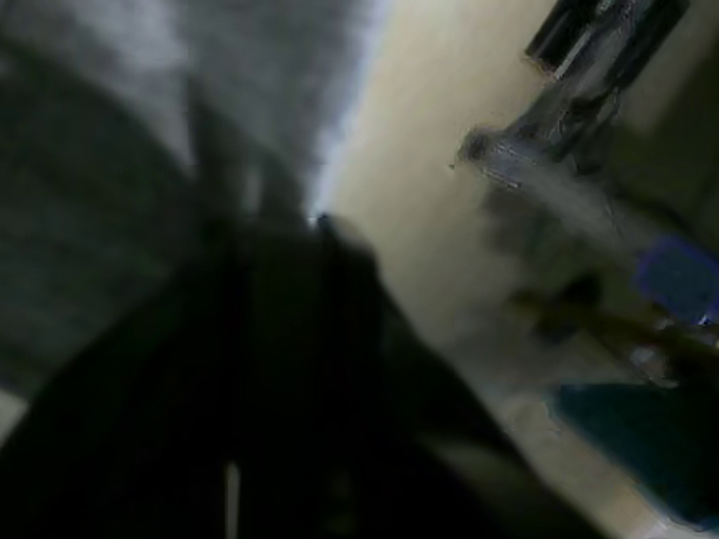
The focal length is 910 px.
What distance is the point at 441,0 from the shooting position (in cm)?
154.1

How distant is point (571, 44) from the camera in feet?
6.00

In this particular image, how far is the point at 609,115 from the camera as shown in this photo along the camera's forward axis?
2.05m

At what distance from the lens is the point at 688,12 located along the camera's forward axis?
6.411 feet

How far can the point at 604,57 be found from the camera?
1912mm

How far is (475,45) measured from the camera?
1.67 meters

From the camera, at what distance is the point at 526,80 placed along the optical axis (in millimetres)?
1814
